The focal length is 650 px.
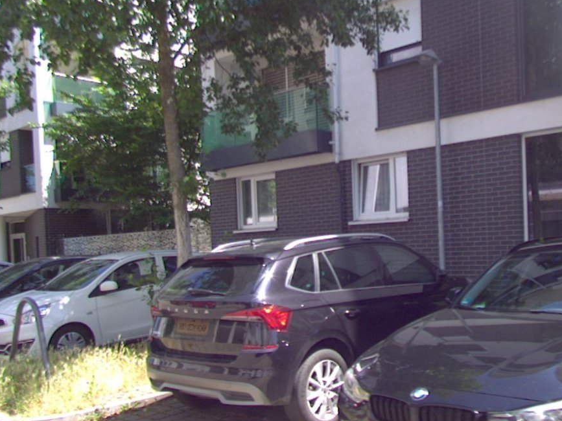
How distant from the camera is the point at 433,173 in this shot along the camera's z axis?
11561 millimetres

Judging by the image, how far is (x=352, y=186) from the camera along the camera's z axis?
1305cm

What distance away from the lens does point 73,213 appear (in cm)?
2252

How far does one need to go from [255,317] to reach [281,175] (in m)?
9.74

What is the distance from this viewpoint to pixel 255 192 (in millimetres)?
15323

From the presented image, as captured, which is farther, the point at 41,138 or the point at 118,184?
the point at 41,138

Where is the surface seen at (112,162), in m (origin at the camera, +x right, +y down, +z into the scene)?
(-5.01, -1.36, 20.18)

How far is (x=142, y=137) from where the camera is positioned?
19.1 m

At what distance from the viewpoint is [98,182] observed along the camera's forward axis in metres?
19.8

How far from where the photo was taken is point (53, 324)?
874cm

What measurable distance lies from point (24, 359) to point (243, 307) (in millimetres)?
3694

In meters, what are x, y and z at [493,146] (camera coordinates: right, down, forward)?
(3.59, -1.04, 10.69)

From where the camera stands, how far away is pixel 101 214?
24.2 meters

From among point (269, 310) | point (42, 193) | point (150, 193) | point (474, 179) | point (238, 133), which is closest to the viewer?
point (269, 310)

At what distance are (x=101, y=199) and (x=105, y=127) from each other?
11.5ft

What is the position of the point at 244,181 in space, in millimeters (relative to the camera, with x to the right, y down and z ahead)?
(-826, -651, 15470)

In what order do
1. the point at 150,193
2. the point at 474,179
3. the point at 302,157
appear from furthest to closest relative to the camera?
the point at 150,193 → the point at 302,157 → the point at 474,179

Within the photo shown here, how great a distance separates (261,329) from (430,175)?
7561mm

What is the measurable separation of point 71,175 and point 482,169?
14.9 meters

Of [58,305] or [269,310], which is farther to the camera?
[58,305]

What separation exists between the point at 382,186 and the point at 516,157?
3.09 m

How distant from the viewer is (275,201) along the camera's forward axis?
14467mm
